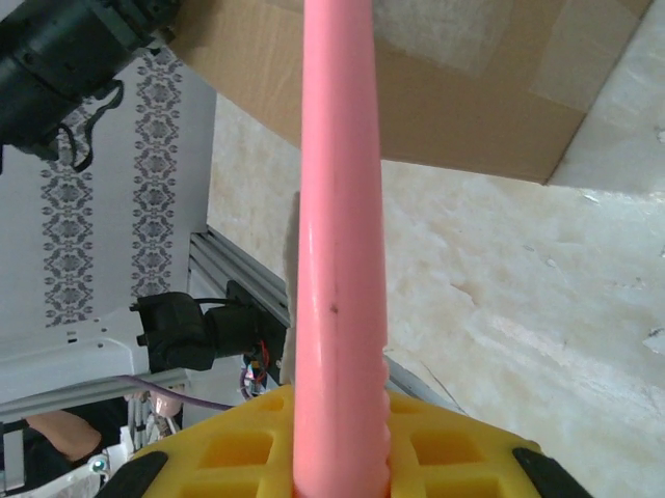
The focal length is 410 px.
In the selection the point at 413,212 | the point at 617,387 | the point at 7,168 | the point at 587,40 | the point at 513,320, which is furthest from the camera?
the point at 7,168

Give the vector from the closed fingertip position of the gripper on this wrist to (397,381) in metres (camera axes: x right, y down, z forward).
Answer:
(0.053, 0.072, 0.248)

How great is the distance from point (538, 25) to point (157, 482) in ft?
0.647

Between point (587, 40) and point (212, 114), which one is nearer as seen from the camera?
point (587, 40)

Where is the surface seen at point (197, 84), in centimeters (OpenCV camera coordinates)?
(-23.8, -29.8, 71.6)

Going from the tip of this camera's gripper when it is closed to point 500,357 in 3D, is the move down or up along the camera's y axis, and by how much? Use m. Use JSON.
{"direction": "down", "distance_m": 0.032}

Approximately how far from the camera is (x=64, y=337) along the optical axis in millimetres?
411

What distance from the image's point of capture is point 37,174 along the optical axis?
0.626m

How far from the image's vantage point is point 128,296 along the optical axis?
0.758 meters

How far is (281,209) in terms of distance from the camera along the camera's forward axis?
1.619 feet

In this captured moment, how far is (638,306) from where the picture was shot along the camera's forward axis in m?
0.201

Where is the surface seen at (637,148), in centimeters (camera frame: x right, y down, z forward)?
(15.0, -5.2, 19.9)

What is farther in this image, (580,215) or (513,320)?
(513,320)

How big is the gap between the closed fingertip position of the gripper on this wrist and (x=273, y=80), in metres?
0.126

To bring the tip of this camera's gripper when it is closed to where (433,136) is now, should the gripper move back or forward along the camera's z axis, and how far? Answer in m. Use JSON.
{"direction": "forward", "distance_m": 0.076}

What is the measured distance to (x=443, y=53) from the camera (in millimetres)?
147

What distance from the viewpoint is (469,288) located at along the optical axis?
0.924 ft

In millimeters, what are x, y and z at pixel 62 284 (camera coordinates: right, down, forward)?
(-460, 54, 690)

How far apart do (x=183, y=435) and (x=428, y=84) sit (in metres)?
0.140

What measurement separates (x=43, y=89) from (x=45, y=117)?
0.020m

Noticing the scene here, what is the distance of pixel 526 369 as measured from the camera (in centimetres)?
24.9

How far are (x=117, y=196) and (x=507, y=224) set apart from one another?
657mm

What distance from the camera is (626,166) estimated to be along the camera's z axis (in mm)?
203

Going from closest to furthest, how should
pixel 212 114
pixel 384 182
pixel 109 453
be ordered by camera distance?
pixel 384 182 → pixel 212 114 → pixel 109 453

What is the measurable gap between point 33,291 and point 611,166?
2.607 feet

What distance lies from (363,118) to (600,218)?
0.205m

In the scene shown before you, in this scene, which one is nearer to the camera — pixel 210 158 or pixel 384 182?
pixel 384 182
